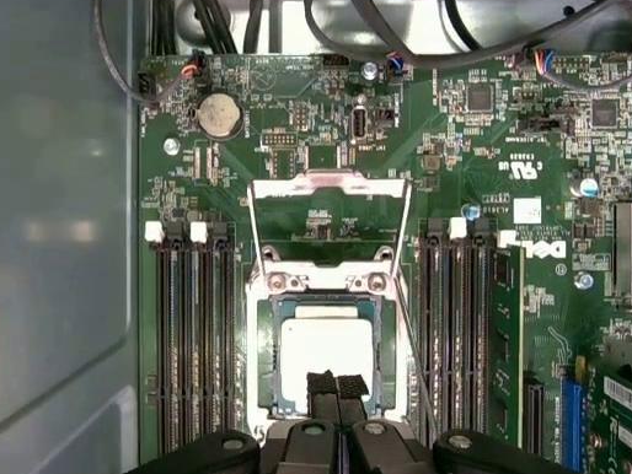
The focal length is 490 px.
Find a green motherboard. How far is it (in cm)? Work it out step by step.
Location: (514, 167)
Edges: (140, 263), (618, 270)
Size in the image = √((618 - 140)² + (270 - 263)²) = 478 px
True size ≈ 22.7 cm
Distance = focal length × true size / size in the image = 490 × 22.7 / 478 = 23.3 cm
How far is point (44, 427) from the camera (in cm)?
15.9
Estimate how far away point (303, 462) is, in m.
0.092
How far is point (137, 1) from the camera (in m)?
0.234
